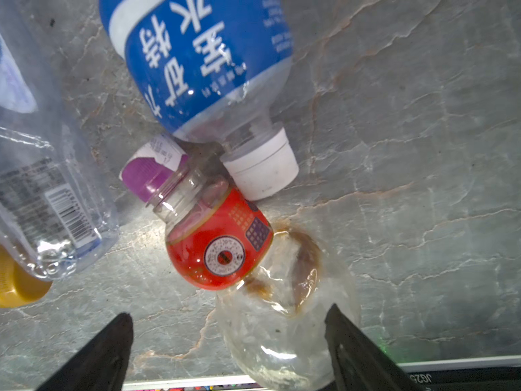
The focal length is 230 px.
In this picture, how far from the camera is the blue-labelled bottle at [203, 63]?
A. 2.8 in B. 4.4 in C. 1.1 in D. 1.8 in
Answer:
A. 2.8 in
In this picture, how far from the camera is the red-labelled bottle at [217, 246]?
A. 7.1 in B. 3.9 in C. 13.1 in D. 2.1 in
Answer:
B. 3.9 in
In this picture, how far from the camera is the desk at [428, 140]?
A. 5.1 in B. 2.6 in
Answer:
A. 5.1 in
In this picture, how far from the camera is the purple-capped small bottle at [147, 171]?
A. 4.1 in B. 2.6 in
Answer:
A. 4.1 in
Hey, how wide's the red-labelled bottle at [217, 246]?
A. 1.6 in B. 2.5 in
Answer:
A. 1.6 in
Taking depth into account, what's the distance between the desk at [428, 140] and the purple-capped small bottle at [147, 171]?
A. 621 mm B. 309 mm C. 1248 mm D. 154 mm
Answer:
D. 154 mm
